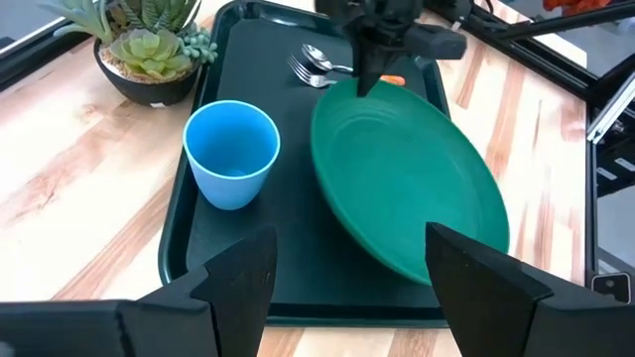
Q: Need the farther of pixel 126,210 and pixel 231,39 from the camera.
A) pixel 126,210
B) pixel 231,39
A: B) pixel 231,39
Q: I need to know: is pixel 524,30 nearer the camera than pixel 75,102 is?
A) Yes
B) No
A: B) No
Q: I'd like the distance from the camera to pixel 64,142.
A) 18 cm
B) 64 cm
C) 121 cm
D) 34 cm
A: D) 34 cm
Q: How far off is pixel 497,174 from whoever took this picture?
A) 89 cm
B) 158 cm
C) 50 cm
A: C) 50 cm
